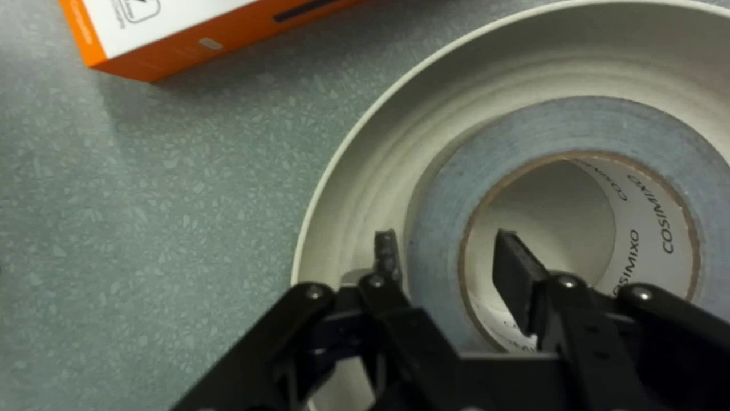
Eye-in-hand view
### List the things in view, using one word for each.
Tape, bowl, box, gripper, surface

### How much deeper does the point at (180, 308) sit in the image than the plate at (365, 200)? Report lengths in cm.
3.0 cm

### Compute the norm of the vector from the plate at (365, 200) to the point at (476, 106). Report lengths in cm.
6.4 cm

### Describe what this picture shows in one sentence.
A black gripper reaches over a roll of grey tape sitting in a round, pale bowl on a speckled grey-green surface, with an orange and white box nearby.

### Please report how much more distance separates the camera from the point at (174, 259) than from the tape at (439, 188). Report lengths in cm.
6.9 cm

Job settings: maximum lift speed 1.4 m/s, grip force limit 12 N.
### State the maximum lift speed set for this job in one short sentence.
The maximum lift speed is 1.4 m/s.

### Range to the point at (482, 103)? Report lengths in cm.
18.2 cm

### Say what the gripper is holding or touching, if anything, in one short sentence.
The gripper's fingers are on either side of one wall of the tape roll, but it doesn't clearly have a grip on it yet.

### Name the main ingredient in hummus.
Chickpeas

